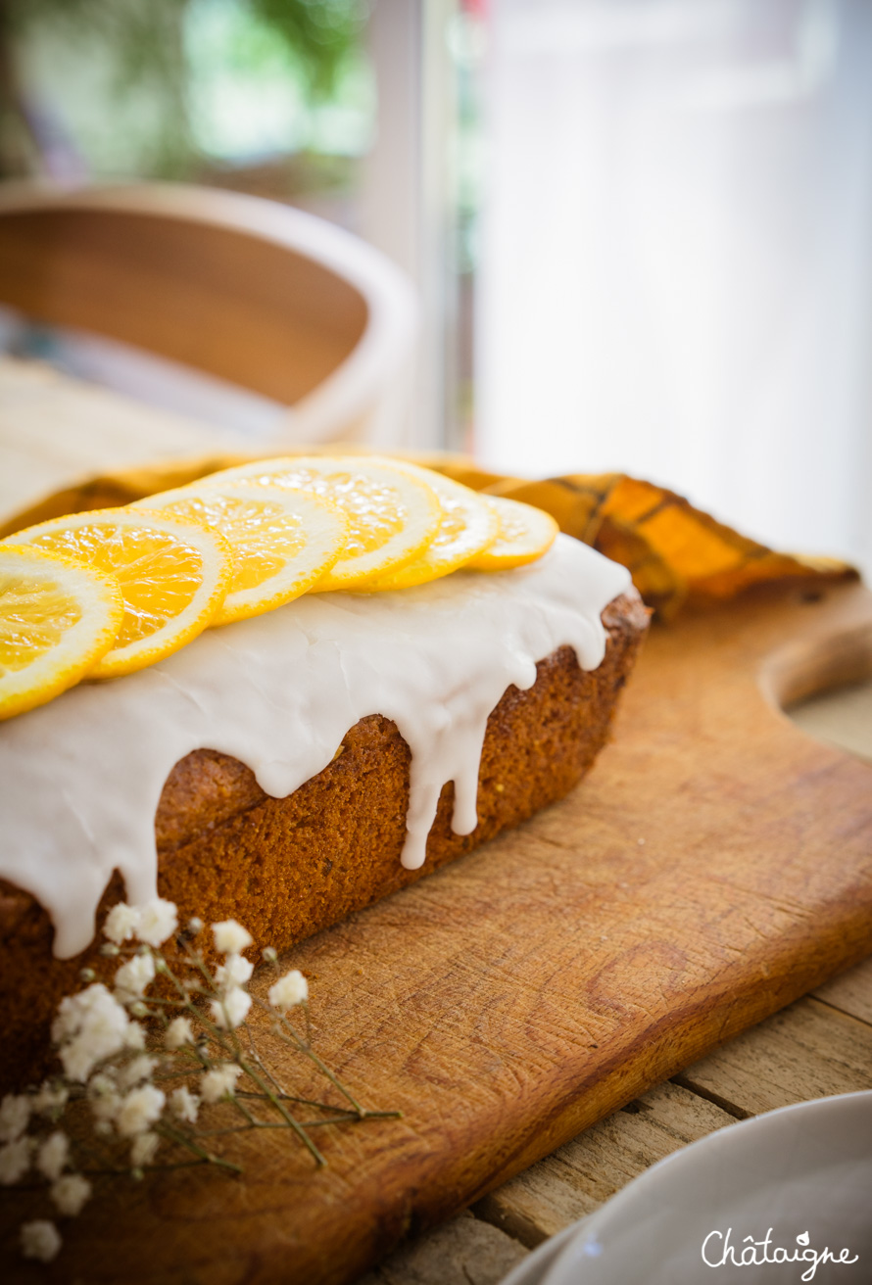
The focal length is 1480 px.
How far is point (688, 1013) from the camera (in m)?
0.316
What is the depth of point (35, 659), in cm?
29.6
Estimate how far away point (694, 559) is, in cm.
49.5
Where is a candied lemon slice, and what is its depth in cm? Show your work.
Location: (364, 503)
Endpoints: (213, 473), (428, 540)
Apparent size = sqrt((428 - 213)^2 + (540 - 473)^2) = 225 px
Actual size ≈ 5.6 cm
Distance from the camera = focal length * actual size / apparent size = 1480 * 5.6 / 225 = 36.8 cm
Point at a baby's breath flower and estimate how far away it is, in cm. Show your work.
Location: (89, 1029)
Endpoints: (71, 1078), (103, 985)
Apparent size = sqrt((103 - 71)^2 + (1078 - 985)^2) = 98 px
Actual size ≈ 1.7 cm
Distance from the camera = focal length * actual size / apparent size = 1480 * 1.7 / 98 = 25.7 cm
